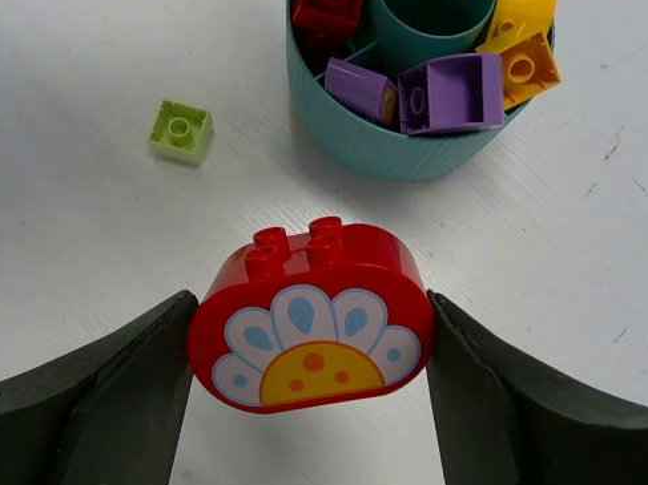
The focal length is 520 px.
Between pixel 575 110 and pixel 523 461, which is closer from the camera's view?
pixel 523 461

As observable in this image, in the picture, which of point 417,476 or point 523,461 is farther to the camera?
point 417,476

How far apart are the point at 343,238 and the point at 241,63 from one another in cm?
27.0

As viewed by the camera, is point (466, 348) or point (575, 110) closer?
point (466, 348)

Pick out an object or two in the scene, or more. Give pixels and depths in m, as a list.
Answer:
- table (43, 28): 0.364 m

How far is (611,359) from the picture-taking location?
1.130 feet

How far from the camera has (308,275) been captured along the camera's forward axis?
12.4 cm

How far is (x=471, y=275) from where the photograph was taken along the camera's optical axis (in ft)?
1.146

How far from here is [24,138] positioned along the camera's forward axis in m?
0.347

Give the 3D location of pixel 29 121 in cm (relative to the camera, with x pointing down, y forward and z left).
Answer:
(-8.1, 35.0, 19.6)

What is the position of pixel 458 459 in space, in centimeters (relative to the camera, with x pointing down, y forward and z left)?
(4.5, 10.8, -2.8)

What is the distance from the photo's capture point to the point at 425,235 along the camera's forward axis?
35.3 centimetres

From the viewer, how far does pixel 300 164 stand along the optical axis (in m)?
0.357

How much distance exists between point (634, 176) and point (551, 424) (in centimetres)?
37.6

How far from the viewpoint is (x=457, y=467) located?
4.30 inches

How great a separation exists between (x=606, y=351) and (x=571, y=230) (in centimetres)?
8.5

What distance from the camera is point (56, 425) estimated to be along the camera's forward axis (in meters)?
0.072

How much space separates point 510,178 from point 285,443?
23.5 cm
